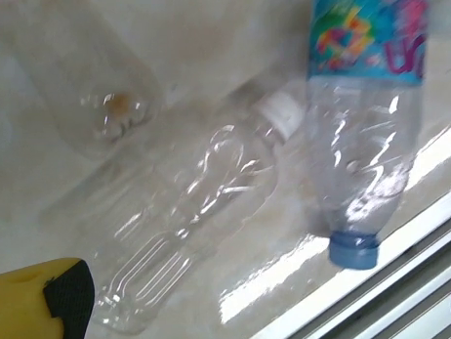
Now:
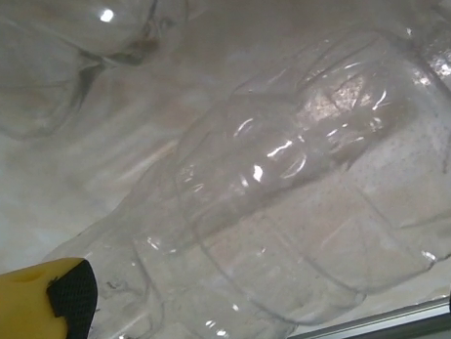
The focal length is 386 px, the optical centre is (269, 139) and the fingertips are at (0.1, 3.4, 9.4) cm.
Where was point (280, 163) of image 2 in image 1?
[194, 198]
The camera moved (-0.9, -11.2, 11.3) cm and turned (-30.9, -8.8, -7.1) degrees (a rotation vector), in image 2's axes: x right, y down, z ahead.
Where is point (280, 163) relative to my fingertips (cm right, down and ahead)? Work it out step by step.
Same point in image 1: (194, 198)
Lens distortion: small
Without the rotation = (194, 198) rotated by (30.9, 8.8, 7.1) degrees = (259, -24)
Parallax in y = -24 - 163 = -187 px
Pixels from centre = -24 - 139 = -163 px
Depth = (focal length * move down - pixels from centre * move ahead) / parallax = (386 * (-11.2) - (-163) * 11.3) / (-187) = (-4323.2 - (-1841.9)) / (-187) = -2481.3 / (-187) = 13.3 cm
Right of the camera = (x - centre x) * depth / focal length = (280 - 269) * 13.3 / 386 = 0.4 cm
Down from the camera = (y - centre y) * depth / focal length = (163 - 139) * 13.3 / 386 = 0.8 cm
Offset = (right, down, depth) - fingertips = (0.4, 0.8, 13.3) - (0.1, 3.4, 9.4) = (0.3, -2.6, 3.9) cm
Between the fingers? no
